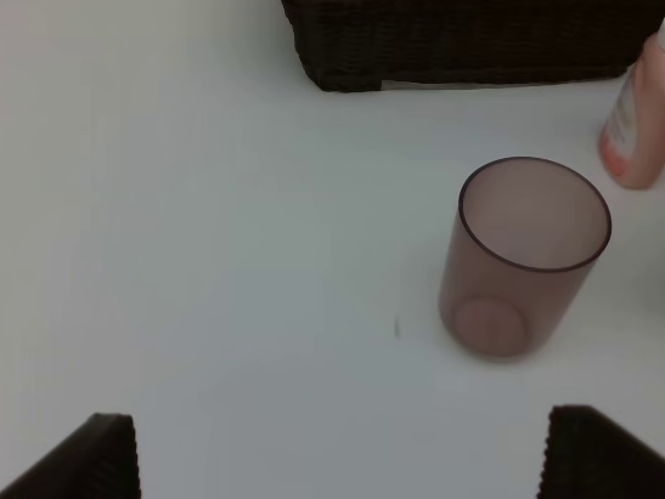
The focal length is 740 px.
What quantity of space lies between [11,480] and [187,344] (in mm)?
108

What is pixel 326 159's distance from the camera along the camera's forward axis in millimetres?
491

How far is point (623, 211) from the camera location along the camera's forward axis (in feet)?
1.54

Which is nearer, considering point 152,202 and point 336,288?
point 336,288

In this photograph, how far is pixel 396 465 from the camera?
1.210 feet

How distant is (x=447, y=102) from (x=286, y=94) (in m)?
0.12

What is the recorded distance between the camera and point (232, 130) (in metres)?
0.51

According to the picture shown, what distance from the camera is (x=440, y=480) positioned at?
36.5cm

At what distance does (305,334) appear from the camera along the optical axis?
412 millimetres

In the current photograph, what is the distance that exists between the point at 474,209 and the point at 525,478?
0.444 ft

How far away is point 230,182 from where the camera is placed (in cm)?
47.7

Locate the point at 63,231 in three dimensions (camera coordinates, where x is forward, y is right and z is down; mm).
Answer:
(450, -164, -11)

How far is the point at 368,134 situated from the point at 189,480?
0.851 ft

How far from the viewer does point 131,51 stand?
1.805 ft

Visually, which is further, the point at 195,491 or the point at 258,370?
the point at 258,370

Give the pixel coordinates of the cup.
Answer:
(525, 256)

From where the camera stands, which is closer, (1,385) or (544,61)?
(1,385)

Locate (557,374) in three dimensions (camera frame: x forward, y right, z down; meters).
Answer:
(0.401, 0.121, 0.068)
